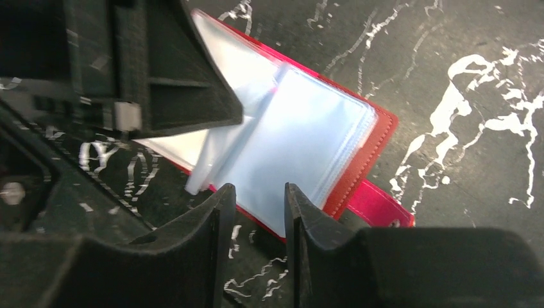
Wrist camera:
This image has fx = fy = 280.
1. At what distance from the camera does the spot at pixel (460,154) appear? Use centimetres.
16.1 cm
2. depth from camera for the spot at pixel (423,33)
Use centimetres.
16.7 cm
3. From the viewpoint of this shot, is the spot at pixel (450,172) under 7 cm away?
nope
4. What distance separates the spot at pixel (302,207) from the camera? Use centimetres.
10.6 cm
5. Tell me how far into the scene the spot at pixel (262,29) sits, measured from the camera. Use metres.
0.191 m
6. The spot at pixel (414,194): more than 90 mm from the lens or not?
yep
